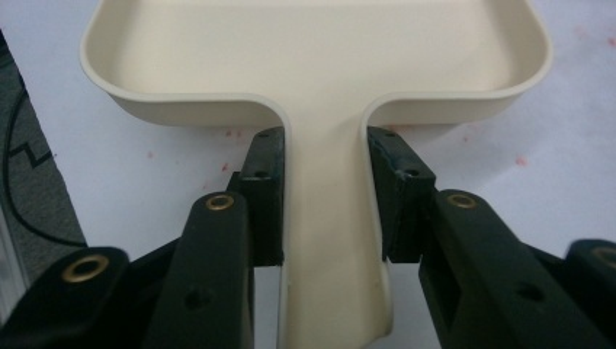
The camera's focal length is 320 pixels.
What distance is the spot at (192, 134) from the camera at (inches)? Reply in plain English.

The spot at (192, 134) appears at a camera distance of 6.2 in.

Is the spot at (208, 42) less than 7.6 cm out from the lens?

No

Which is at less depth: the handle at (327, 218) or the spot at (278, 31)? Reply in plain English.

Comparing how far the handle at (327, 218) and the spot at (278, 31) are from the camera, the nearer is the handle at (327, 218).

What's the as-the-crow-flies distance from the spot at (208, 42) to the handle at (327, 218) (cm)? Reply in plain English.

The straight-line distance between the spot at (208, 42) and the handle at (327, 218) is 8.4 cm.

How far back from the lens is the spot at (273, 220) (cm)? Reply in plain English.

Measured from the camera, the spot at (273, 220) is 7.6 cm away.

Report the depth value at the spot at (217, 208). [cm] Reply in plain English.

From where the picture was taken, the spot at (217, 208) is about 6.9 cm away.

